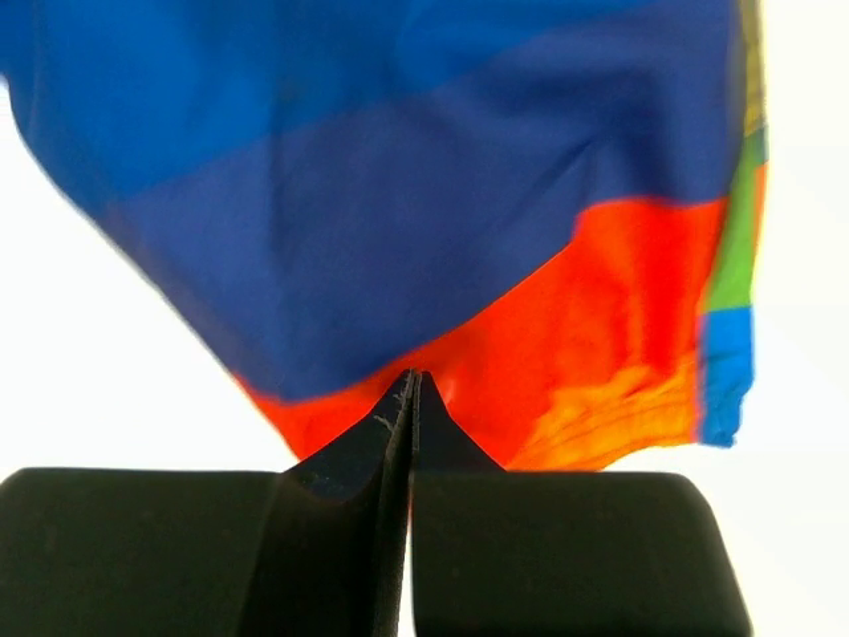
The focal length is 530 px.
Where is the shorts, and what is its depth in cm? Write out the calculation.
Pixel: (399, 199)
Edge pixels: (106, 234), (758, 234)
Size in pixels = 758 - 106 = 652 px
True size ≈ 27.6 cm
Distance from the camera = focal length · true size / size in pixels = 530 · 27.6 / 652 = 22.4 cm
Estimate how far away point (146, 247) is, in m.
0.21
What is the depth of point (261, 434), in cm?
25.4
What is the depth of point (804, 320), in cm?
28.0
